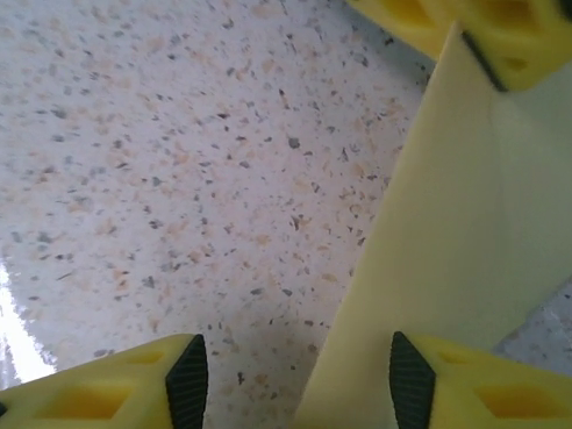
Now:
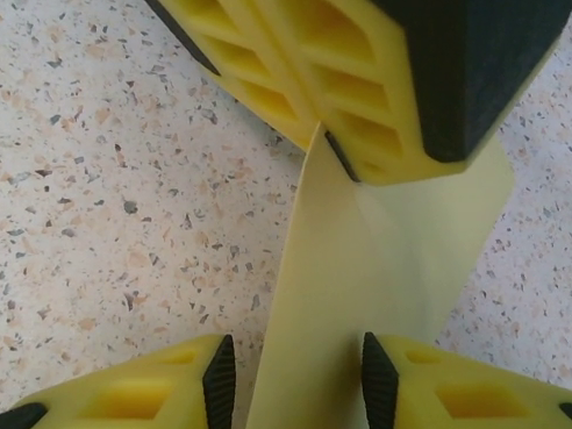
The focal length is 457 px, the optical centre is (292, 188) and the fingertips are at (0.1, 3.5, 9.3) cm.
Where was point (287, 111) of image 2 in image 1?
[422, 18]
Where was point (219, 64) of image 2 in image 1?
out of view
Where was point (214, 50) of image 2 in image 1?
out of view
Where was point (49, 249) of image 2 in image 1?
[230, 177]
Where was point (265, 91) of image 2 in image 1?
[400, 0]
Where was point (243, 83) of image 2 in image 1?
out of view
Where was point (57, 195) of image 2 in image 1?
[234, 134]
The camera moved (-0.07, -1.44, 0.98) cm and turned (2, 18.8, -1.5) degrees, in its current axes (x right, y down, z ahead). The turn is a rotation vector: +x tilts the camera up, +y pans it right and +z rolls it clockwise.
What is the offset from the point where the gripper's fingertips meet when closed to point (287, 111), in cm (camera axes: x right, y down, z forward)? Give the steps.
Same point in image 1: (422, 18)
Lens distortion: small
Corrected for the turn = (422, 18) rotated by (-2, -18.8, 1.5) degrees = (272, 43)
Parallax in y = 43 - 111 = -68 px
Pixels from centre = 43 - 188 = -145 px
Depth = (focal length * move down - pixels from centre * move ahead) / parallax = (457 * (-1.44) - (-145) * 0.98) / (-68) = (-658.08 - (-142.1)) / (-68) = -515.98 / (-68) = 7.6 cm
Right of the camera = (x - centre x) * depth / focal length = (287 - 292) * 7.6 / 457 = -0.1 cm
Down from the camera = (y - centre y) * depth / focal length = (111 - 188) * 7.6 / 457 = -1.3 cm
From the fingertips = (right, down, depth) - fingertips = (-0.1, -1.3, 7.6) - (0.1, 3.5, 9.3) = (-0.2, -4.8, -1.7) cm
If I closed now, would that point be between the fingertips? no
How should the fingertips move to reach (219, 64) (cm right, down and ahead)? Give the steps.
Same point in image 1: out of view, so can't triangulate
Estimated depth ~ 7.8 cm
Right of the camera = (x - centre x) * depth / focal length = (219 - 292) * 7.8 / 457 = -1.2 cm
Down from the camera = (y - centre y) * depth / focal length = (64 - 188) * 7.8 / 457 = -2.1 cm
From the fingertips = (right, down, depth) - fingertips = (-1.2, -2.1, 7.8) - (0.1, 3.5, 9.3) = (-1.3, -5.6, -1.5) cm
If I closed now, would that point be between the fingertips? no
